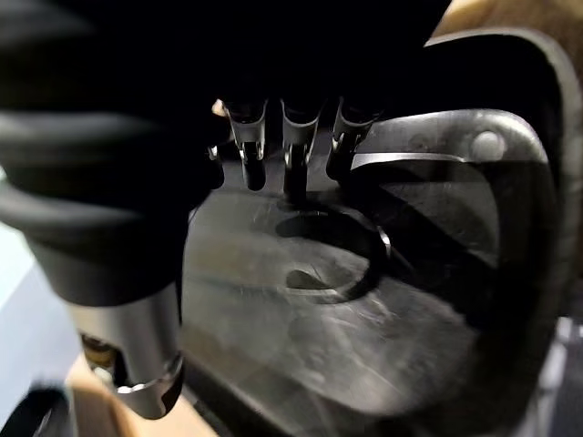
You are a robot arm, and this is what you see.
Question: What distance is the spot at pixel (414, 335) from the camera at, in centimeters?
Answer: I'd estimate 12.6 cm.

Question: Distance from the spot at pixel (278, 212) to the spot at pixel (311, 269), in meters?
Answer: That's roughly 0.045 m.

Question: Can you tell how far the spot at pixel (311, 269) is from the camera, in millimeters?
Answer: Somewhere near 167 mm.

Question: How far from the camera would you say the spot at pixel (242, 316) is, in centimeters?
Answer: 17.9 cm from the camera.

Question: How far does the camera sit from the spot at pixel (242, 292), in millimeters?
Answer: I'd estimate 185 mm.

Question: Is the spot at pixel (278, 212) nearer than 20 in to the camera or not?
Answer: yep

